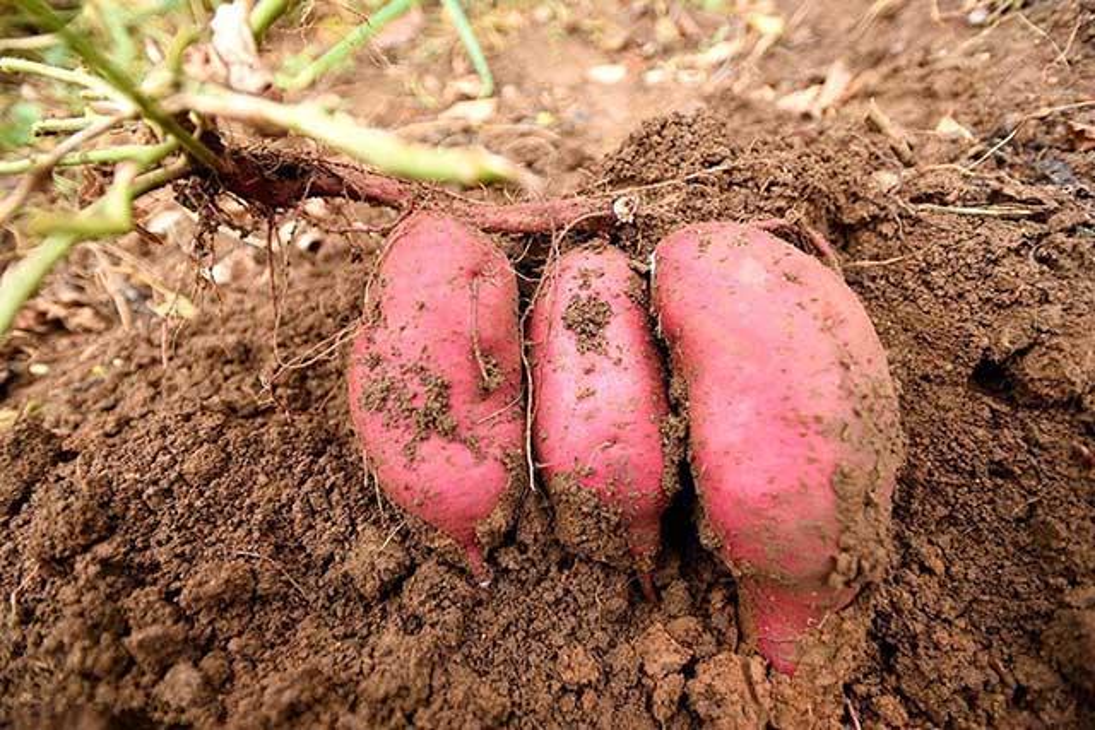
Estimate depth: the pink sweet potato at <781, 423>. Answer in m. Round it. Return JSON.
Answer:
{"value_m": 0.42}
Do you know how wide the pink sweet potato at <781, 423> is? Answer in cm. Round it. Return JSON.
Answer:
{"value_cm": 9}
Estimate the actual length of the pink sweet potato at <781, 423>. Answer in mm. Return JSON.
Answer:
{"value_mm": 190}
